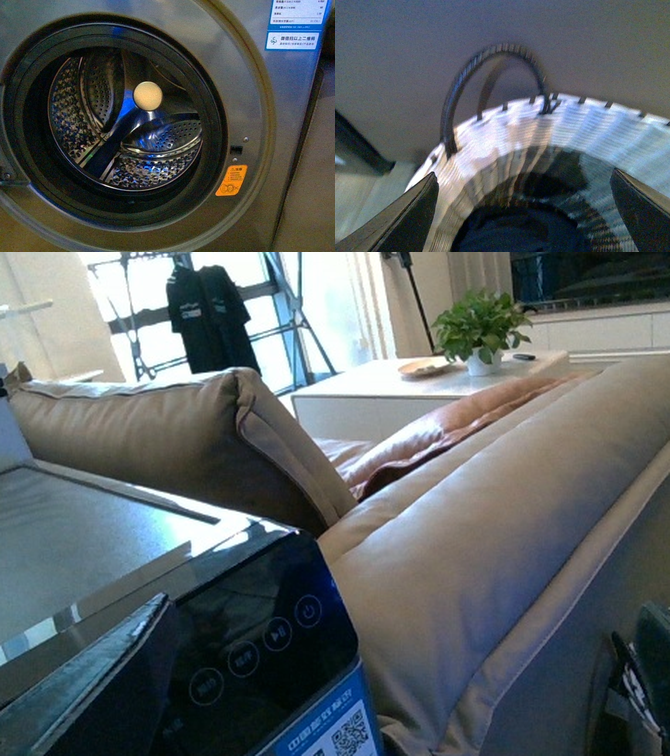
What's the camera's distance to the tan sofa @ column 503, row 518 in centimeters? Seen from the camera, the tan sofa @ column 503, row 518 lies at a depth of 58.4 cm.
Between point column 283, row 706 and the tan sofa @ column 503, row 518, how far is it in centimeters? Measured in 3D, the distance from the tan sofa @ column 503, row 518 to point column 283, row 706 is 35.3 cm.
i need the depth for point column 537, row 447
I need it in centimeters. From the lens, point column 537, row 447 is about 71.5 cm away.
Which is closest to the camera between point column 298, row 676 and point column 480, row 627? Weighing point column 298, row 676 against point column 480, row 627 for camera distance, the nearer is point column 298, row 676.
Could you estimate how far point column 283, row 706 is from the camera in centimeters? Point column 283, row 706 is at a depth of 31.3 cm.
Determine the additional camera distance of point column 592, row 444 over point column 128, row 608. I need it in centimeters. With point column 128, row 608 set to zero depth, point column 592, row 444 sits at 45.1 cm.
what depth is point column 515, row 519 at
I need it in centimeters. The scene depth at point column 515, row 519 is 58.9 cm.
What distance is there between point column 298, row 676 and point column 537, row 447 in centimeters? Point column 298, row 676 and point column 537, row 447 sit about 51.2 cm from each other.
